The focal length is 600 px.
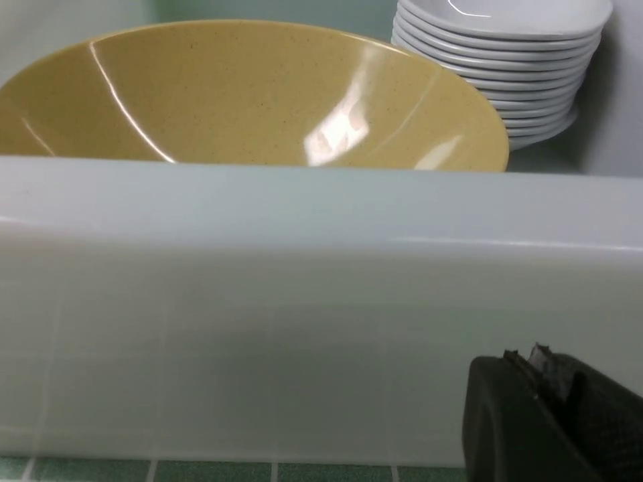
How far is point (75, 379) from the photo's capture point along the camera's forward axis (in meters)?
0.182

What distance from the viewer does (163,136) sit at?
32.8cm

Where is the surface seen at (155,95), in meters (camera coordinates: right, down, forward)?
(-0.090, -0.079, 0.324)

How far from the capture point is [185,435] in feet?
0.713

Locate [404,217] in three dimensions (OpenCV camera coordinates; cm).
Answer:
(1.8, -0.5, 13.5)

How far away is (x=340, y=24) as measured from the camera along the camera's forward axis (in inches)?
23.43

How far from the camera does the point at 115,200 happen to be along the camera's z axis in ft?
0.444

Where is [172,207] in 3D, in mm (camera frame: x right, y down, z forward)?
(-33, -8, 134)

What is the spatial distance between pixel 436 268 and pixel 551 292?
2.7 cm

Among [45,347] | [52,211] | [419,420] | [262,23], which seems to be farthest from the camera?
[262,23]

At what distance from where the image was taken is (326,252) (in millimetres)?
133

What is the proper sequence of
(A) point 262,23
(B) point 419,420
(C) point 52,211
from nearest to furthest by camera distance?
(C) point 52,211
(B) point 419,420
(A) point 262,23

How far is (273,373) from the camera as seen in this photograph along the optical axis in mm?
177

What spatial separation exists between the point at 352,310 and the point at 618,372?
0.254 feet

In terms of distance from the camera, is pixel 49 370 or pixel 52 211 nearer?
pixel 52 211

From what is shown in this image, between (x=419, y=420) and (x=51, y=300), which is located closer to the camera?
(x=51, y=300)

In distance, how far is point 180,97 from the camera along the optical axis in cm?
33.2

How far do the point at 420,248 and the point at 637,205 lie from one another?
55 mm

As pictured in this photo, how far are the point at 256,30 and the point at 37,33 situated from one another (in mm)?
122

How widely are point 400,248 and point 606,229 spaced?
0.152 ft

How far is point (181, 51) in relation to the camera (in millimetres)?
331

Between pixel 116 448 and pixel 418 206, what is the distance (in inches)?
6.36

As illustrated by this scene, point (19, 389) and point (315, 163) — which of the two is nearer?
point (19, 389)
